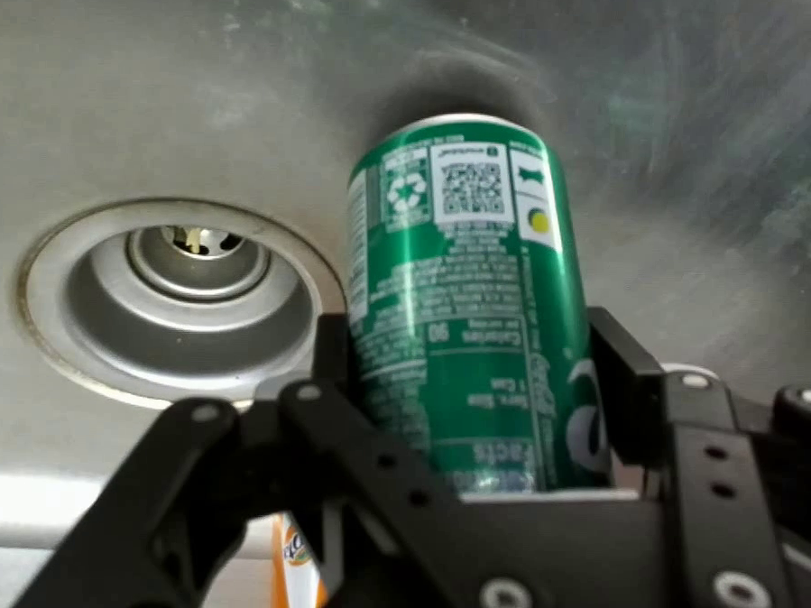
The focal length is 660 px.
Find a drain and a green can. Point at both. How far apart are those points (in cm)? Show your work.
Drain: pixel (190, 301), depth ≈ 28.3 cm
Green can: pixel (470, 293), depth ≈ 13.6 cm
Offset across the image ≈ 9.2 cm
Depth offset = 28.3 - 13.6 = 14.7 cm
Total distance = √(offset across the image² + depth offset²) = √(9.2² + 14.7²) = 17.3 cm
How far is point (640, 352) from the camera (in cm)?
13.8
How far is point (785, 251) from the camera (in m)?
0.195
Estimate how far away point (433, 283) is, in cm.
13.9
